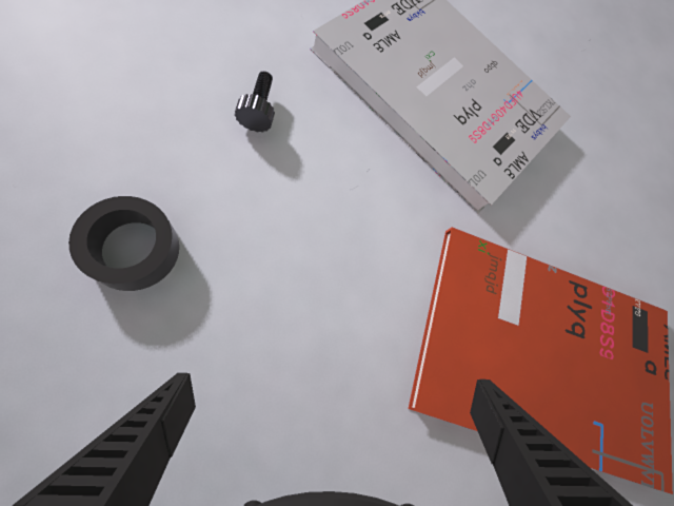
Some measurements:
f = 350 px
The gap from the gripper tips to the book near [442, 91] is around 22.8 centimetres.
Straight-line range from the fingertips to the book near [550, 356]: 16.3 centimetres.
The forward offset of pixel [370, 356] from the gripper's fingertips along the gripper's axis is 6.4 centimetres.
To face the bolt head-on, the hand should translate 4.9 centimetres to the left and 10.3 centimetres up.
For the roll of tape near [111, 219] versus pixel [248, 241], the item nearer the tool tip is pixel [248, 241].
